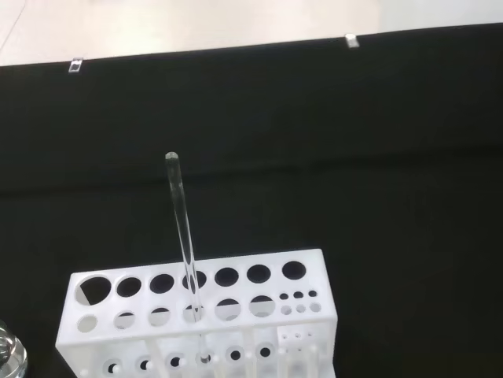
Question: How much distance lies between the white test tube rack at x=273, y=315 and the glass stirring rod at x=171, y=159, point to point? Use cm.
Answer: ~16.8 centimetres

